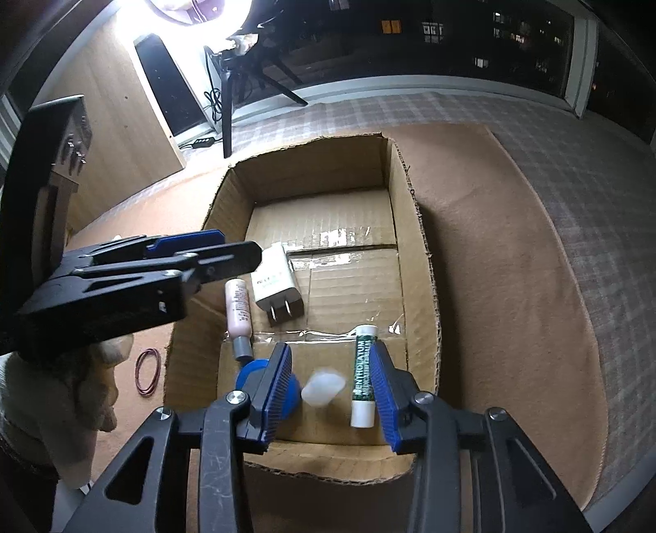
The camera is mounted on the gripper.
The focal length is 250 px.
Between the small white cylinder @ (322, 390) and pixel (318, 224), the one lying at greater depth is pixel (318, 224).
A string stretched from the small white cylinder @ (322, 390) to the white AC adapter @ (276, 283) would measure 9.0 cm.
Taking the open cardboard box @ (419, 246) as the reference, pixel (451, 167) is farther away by 10.2 cm.
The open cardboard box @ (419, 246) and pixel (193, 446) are 15.6 cm apart.
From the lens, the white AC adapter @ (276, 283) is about 19.9 cm away.
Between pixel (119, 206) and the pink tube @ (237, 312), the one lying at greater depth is pixel (119, 206).
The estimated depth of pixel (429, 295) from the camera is 13.3 cm.
